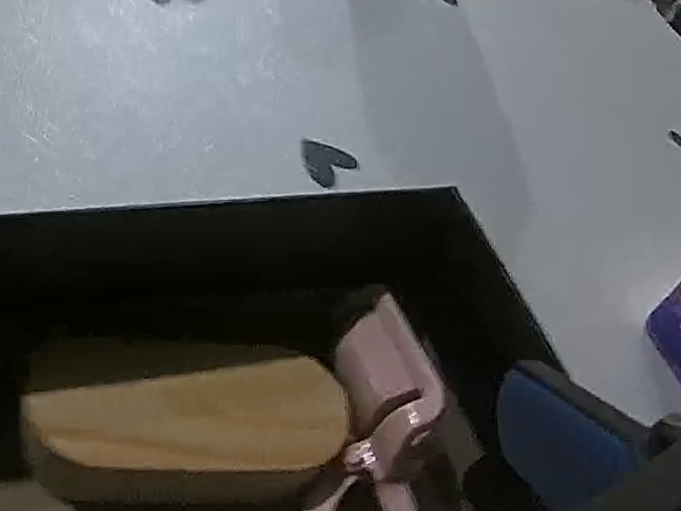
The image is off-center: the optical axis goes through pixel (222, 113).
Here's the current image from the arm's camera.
### xyz of the pink eyelash curler relative to the camera, in cm, axes x right, y down, z forward.
(4.9, 6.0, 22.9)

